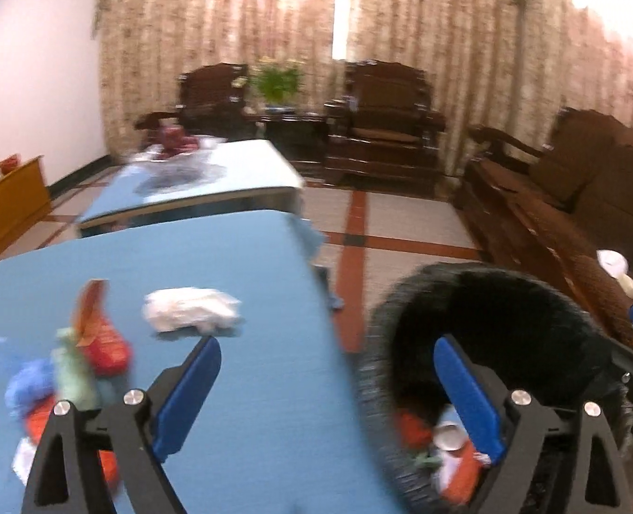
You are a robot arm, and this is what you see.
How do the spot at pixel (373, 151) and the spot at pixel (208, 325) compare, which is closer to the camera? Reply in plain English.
The spot at pixel (208, 325), I think.
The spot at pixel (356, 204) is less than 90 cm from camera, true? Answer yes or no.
No.
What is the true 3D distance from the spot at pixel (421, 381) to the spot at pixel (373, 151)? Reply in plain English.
175 cm or so.
